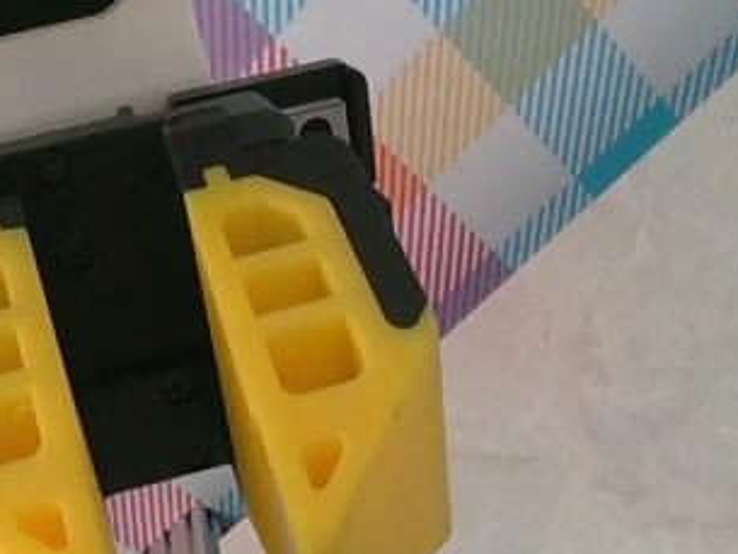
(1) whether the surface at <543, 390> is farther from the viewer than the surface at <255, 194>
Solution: yes
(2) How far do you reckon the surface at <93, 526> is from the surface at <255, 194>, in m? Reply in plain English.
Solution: Estimated: 0.056m.
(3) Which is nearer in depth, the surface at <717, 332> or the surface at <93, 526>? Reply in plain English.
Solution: Should be the surface at <93, 526>.
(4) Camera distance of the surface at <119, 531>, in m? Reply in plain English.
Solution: Roughly 0.867m from the viewpoint.
